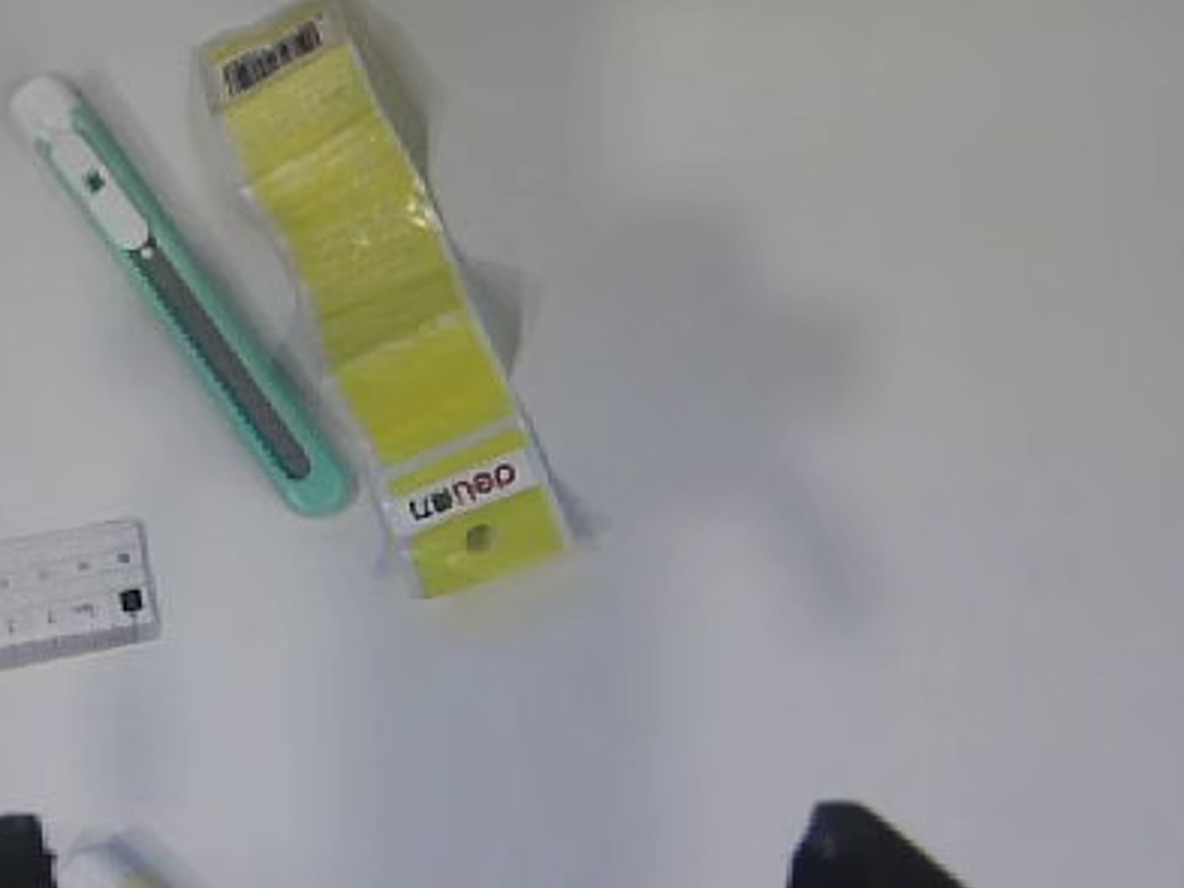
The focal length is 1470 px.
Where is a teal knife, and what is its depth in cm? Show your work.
Position in the image: (233, 365)
Edge pixels: (30, 81), (337, 510)
Size in pixels = √((337 − 30)² + (510 − 81)²) = 528 px
Physical size ≈ 12.9 cm
Depth = focal length × physical size / size in pixels = 1470 × 12.9 / 528 = 35.9 cm
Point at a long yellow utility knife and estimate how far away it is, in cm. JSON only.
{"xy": [106, 886], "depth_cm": 33.9}
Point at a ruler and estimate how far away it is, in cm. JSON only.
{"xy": [28, 600], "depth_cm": 35.9}
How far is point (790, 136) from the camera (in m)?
0.335
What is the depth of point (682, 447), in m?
0.334
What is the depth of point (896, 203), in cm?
33.0
